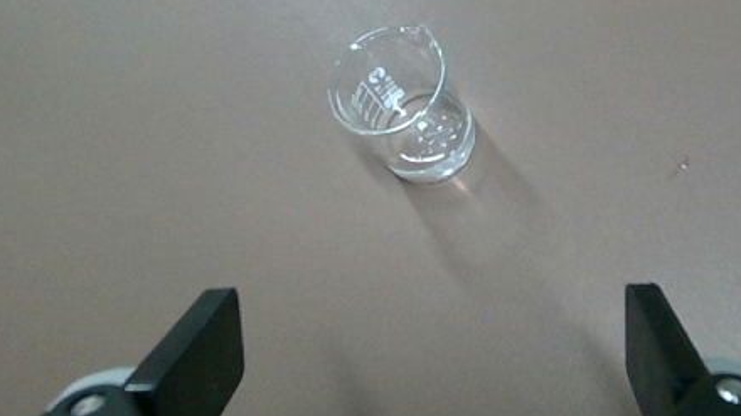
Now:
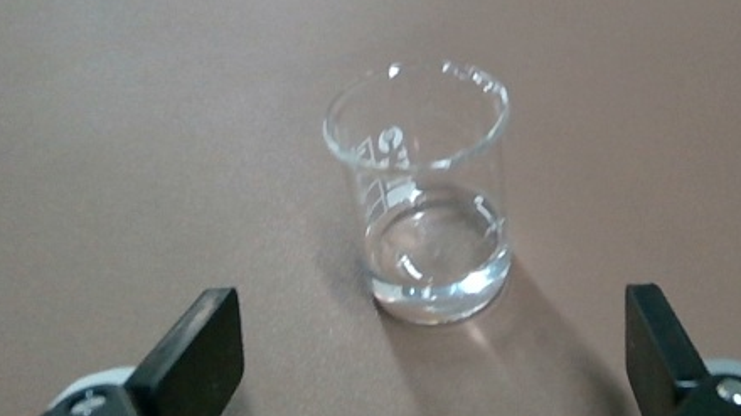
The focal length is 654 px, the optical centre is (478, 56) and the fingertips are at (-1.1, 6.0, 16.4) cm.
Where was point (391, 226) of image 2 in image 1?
[391, 122]
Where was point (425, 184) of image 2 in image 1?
[407, 96]
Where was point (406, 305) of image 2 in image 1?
[415, 175]
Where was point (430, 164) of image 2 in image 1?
[409, 89]
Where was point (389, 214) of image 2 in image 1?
[388, 113]
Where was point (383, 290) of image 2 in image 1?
[397, 169]
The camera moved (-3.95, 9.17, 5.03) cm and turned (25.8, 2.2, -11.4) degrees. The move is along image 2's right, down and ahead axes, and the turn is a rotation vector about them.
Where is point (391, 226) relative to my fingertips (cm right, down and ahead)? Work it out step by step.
In image 1: (391, 122)
Lens distortion: small
Corrected for the turn = (391, 122) rotated by (-25.8, -2.2, 11.4) degrees = (303, 431)
Parallax in y = 431 - 226 = 205 px
Pixels from centre = 431 - 56 = 375 px
Depth = (focal length · move down - pixels from centre · move ahead) / parallax = (654 · 9.17 - 375 · 5.03) / 205 = (5997.18 - 1886.25) / 205 = 4110.93 / 205 = 20.1 cm
Right of the camera = (x - centre x) · depth / focal length = (391 - 478) · 20.1 / 654 = -2.7 cm
Down from the camera = (y - centre y) · depth / focal length = (226 - 56) · 20.1 / 654 = 5.2 cm
Offset = (right, down, depth) - fingertips = (-2.7, 5.2, 20.1) - (-1.1, 6.0, 16.4) = (-1.6, -0.8, 3.7) cm
Between the fingers? no
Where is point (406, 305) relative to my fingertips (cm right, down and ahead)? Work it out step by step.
In image 1: (415, 175)
Lens distortion: small
Corrected for the turn = (415, 175) rotated by (-25.8, -2.2, 11.4) degrees = (312, 510)
Parallax in y = 510 - 305 = 205 px
Pixels from centre = 510 - 56 = 454 px
Depth = (focal length · move down - pixels from centre · move ahead) / parallax = (654 · 9.17 - 454 · 5.03) / 205 = (5997.18 - 2283.62) / 205 = 3713.56 / 205 = 18.1 cm
Right of the camera = (x - centre x) · depth / focal length = (406 - 478) · 18.1 / 654 = -2.0 cm
Down from the camera = (y - centre y) · depth / focal length = (305 - 56) · 18.1 / 654 = 6.9 cm
Offset = (right, down, depth) - fingertips = (-2.0, 6.9, 18.1) - (-1.1, 6.0, 16.4) = (-0.9, 0.9, 1.7) cm
Between the fingers? no
